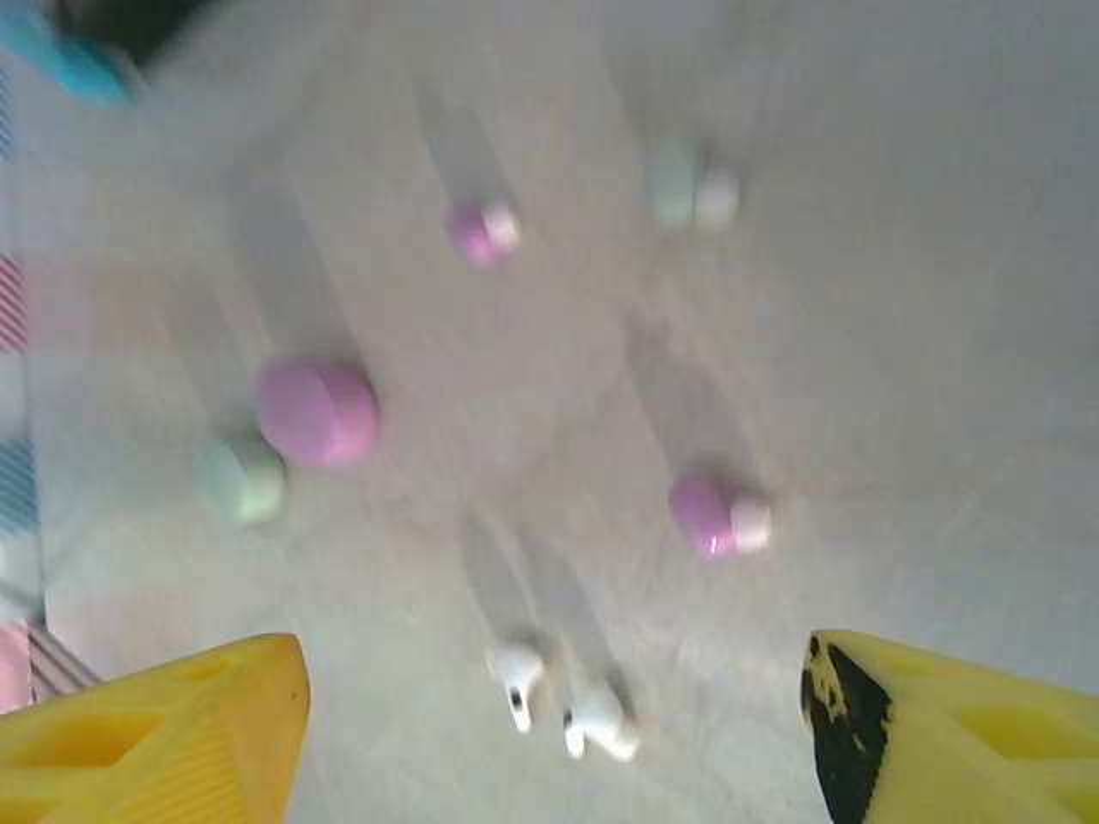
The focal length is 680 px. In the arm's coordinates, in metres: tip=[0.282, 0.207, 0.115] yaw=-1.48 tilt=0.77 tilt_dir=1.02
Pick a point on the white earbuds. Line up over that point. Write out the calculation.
White earbuds: at (574, 714)
Spot straight below the gripper: (797, 536)
Offset right in the picture ≈ -0.070 m
Offset up in the picture ≈ -0.066 m
Picture right, in the arm's axes = (cos(yaw), sin(yaw)) = (cos(-1.48), sin(-1.48)) = (0.091, -0.996)
Picture up, in the arm's axes = (-sin(yaw), cos(yaw)) = (0.996, 0.091)
Move = offset right × picture right + offset up × picture up = -0.070 × (0.091, -0.996) + (-0.066) × (0.996, 0.091) = (-0.072, 0.064) m
Target = tip + move = (0.282, 0.207) + (-0.072, 0.064) = (0.210, 0.271) m
Distance to move = √((-0.072)² + 0.064²) = 0.096 m
Lined up to begin with (within 0.02 m)? 0.096 ≥ 0.02, so no
